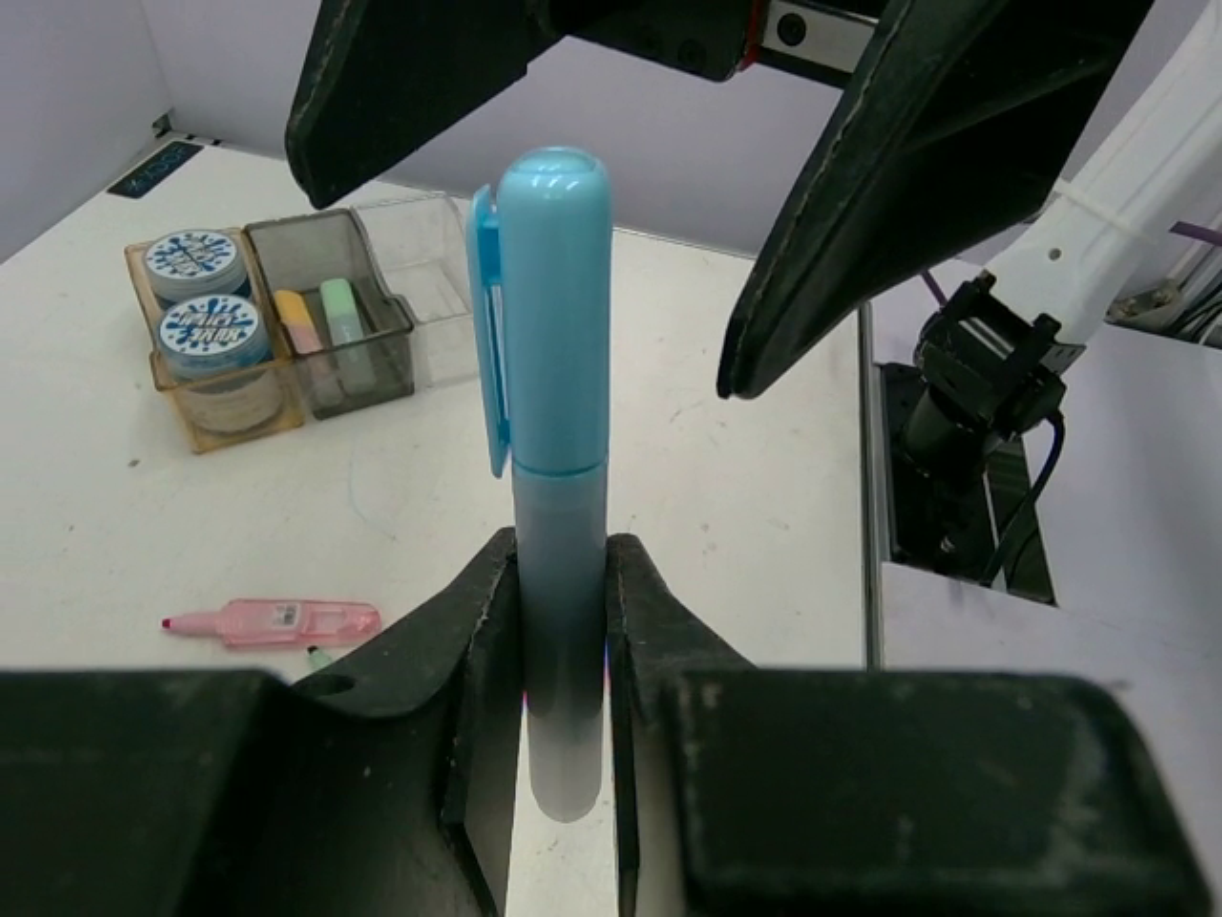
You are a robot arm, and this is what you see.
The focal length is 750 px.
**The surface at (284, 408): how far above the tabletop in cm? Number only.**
2.0

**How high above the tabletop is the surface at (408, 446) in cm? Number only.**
0.0

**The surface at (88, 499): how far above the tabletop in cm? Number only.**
0.0

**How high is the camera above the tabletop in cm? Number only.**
39.8

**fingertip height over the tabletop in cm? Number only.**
27.4

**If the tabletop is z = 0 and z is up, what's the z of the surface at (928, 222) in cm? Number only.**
34.1

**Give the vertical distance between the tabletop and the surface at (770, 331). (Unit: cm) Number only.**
34.5

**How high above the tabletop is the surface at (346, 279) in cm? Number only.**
2.0

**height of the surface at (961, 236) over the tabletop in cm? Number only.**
33.8

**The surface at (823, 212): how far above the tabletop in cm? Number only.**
35.6

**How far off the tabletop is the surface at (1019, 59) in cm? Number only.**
36.2

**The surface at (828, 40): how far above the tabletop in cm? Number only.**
34.9

